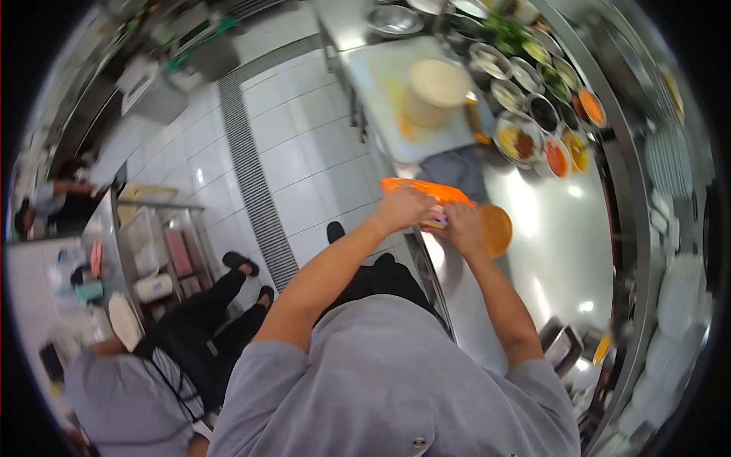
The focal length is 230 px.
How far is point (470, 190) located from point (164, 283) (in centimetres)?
137.4

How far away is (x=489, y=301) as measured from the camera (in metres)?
0.42

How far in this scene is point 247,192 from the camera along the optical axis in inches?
56.64

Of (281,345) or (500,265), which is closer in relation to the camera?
(281,345)

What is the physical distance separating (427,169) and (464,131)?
6.29 inches

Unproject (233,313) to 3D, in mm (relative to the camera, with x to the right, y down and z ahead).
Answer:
(-968, 547, 1469)

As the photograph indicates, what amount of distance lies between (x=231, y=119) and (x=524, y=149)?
1.80m

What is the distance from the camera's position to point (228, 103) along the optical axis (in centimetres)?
136.6

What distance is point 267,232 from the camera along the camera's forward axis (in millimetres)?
1469

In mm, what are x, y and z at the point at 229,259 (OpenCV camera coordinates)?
(-919, 141, 1397)

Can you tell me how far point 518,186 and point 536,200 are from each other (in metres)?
0.21

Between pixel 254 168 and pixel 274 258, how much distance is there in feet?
2.10

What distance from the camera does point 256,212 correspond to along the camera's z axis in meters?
1.46

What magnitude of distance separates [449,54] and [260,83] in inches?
56.29

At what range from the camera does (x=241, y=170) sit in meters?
1.43

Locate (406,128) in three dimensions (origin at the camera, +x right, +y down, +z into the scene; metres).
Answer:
(0.109, -0.287, 0.554)

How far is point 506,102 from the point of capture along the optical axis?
0.50 meters

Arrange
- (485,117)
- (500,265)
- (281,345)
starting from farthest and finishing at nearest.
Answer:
(500,265) → (485,117) → (281,345)

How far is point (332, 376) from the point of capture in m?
0.22

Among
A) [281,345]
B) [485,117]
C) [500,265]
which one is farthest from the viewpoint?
[500,265]

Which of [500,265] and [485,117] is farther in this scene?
[500,265]

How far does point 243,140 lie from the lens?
4.672 ft

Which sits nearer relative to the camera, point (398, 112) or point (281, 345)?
point (281, 345)
